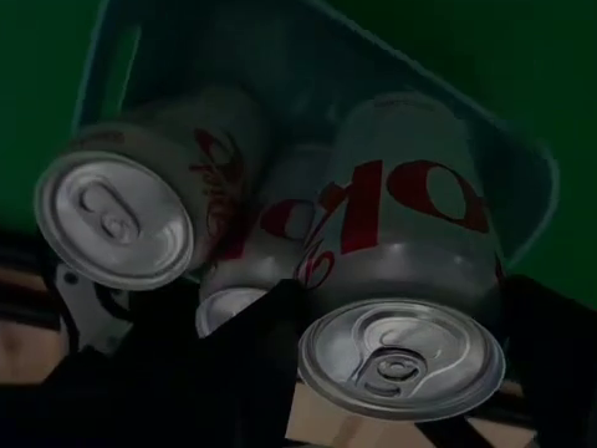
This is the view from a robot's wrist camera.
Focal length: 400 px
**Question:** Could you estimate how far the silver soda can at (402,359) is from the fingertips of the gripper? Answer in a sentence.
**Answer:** The gap from the gripper tips to the silver soda can at (402,359) is around 0.7 in.

